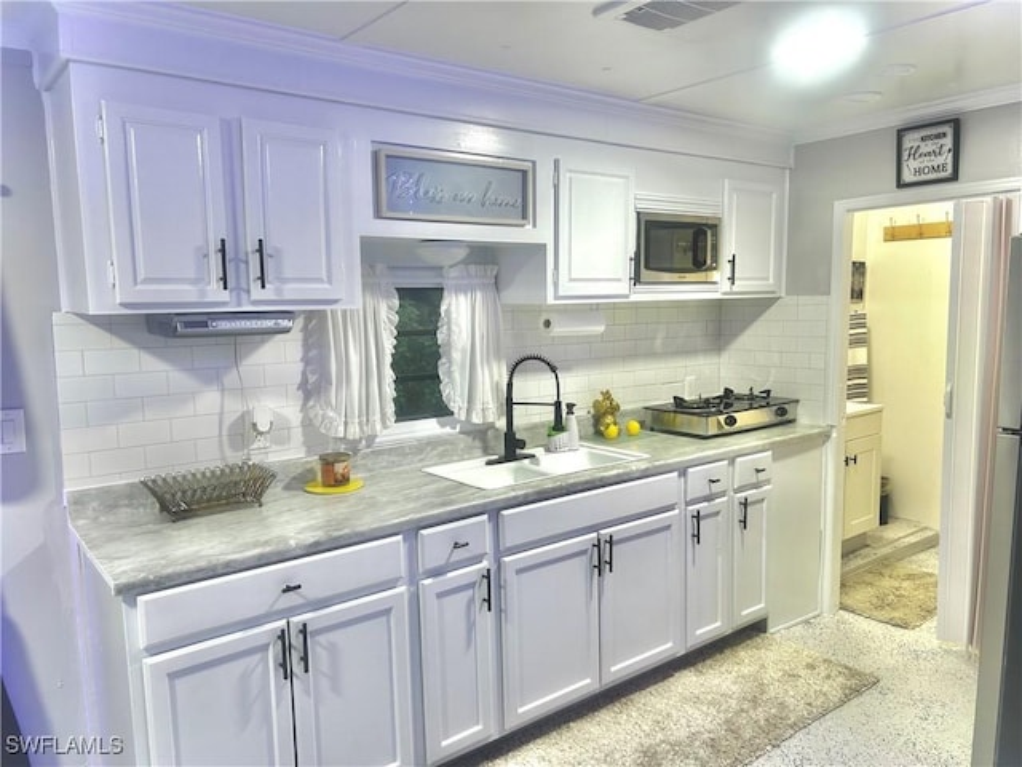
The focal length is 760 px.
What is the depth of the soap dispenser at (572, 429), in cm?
335.7
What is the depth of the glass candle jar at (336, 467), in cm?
263.7
